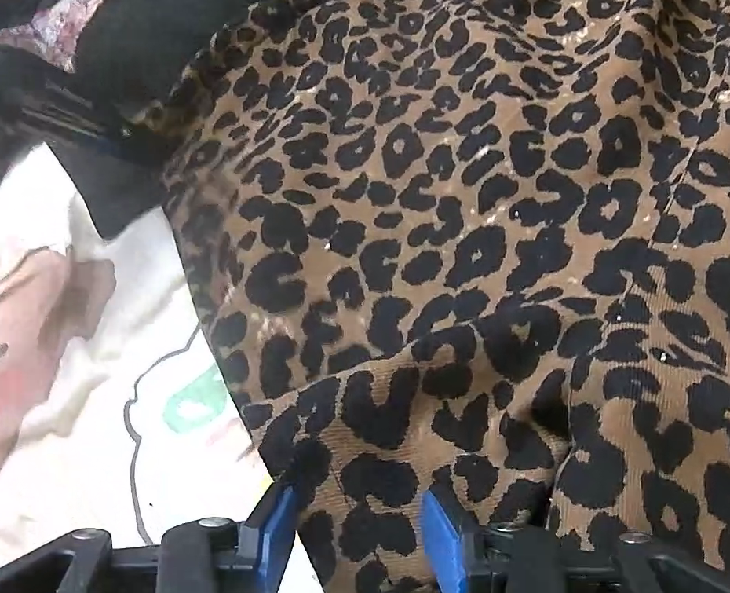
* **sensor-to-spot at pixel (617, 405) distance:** 5.9 in
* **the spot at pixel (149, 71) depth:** 14.5 in
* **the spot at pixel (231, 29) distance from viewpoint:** 13.6 in
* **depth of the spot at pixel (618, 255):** 7.9 in
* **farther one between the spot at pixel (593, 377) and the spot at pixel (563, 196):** the spot at pixel (563, 196)
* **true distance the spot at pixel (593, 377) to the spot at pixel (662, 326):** 1.6 in
